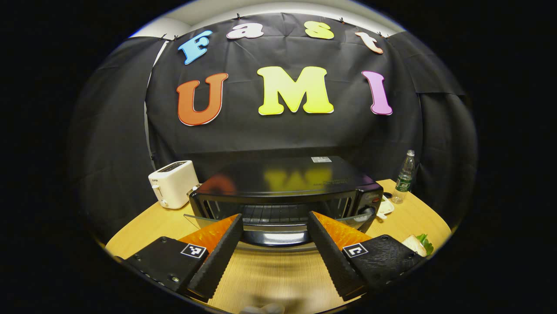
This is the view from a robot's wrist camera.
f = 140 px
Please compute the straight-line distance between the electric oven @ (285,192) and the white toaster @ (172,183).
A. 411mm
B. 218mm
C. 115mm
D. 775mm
A
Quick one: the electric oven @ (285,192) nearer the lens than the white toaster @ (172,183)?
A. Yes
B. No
A
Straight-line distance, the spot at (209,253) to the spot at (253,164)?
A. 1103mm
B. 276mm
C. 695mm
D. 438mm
B
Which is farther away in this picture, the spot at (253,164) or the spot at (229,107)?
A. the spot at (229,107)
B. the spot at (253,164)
A
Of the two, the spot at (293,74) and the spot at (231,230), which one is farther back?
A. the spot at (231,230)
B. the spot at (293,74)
B
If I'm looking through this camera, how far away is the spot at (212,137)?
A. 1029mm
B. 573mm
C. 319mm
B
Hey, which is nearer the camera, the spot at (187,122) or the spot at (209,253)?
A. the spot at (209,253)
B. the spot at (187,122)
A
